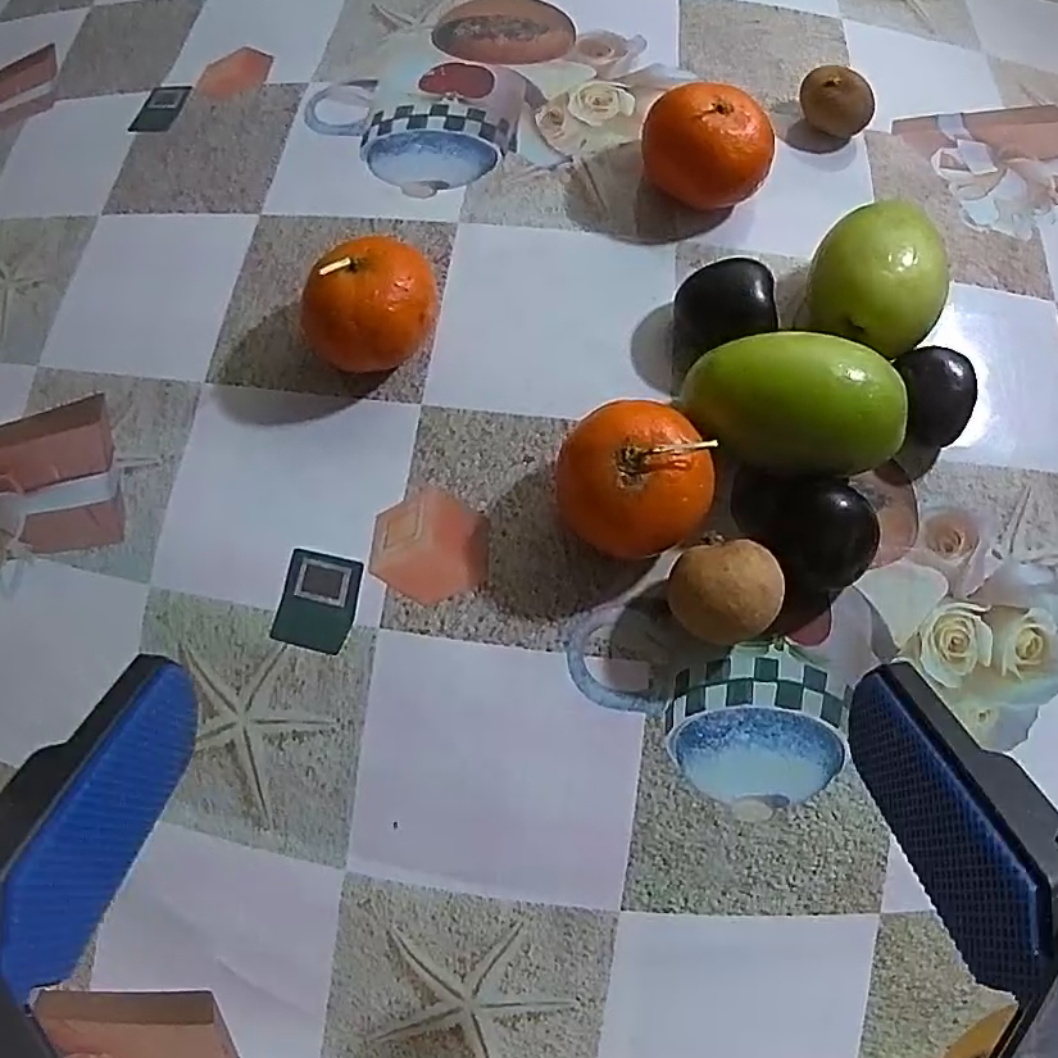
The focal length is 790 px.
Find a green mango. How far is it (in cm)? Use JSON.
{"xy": [784, 399], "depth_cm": 17.6}
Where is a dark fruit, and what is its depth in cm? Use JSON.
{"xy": [727, 300], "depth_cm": 19.7}
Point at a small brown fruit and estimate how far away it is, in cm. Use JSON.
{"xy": [727, 590], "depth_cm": 16.6}
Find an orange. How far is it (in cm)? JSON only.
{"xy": [705, 139], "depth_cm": 20.6}
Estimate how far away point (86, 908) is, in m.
0.069
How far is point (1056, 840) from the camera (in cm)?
6.1
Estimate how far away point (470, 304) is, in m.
0.224
